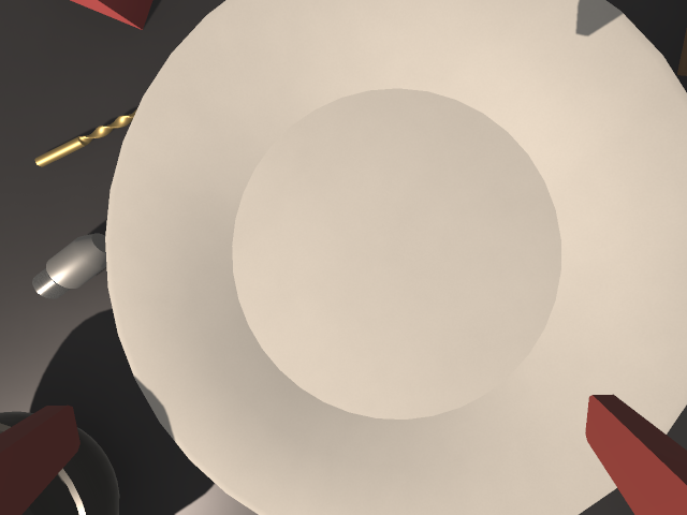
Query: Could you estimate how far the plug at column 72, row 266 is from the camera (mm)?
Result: approx. 204 mm
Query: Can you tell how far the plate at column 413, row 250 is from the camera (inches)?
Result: approx. 7.1 in
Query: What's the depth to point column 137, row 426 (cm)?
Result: approx. 22.1 cm
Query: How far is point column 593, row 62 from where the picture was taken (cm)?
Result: approx. 15.1 cm
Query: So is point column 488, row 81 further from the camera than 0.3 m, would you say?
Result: no
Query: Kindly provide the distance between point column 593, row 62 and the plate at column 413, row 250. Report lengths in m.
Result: approx. 0.096 m
